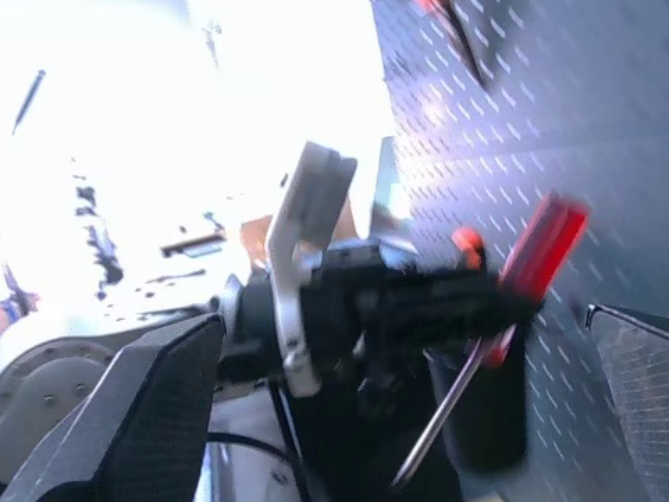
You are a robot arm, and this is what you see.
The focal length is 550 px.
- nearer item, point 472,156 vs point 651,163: point 651,163
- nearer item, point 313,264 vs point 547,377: point 313,264
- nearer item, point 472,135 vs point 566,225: point 566,225
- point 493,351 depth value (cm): 27
